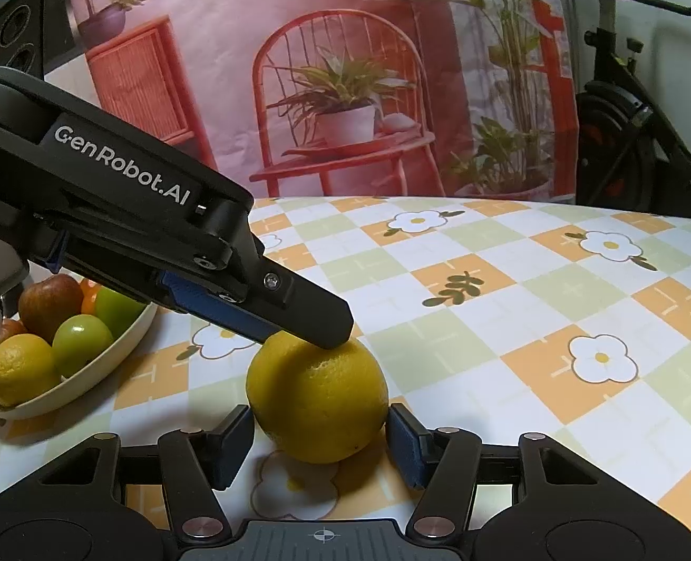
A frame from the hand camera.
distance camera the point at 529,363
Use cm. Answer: Approximately 18.2 cm
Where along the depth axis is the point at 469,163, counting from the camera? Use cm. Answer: Approximately 98.9 cm
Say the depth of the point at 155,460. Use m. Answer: Approximately 0.081 m
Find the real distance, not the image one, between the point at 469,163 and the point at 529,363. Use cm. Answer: Approximately 91.4 cm
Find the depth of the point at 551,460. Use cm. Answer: Approximately 7.5 cm
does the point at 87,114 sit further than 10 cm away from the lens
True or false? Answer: False
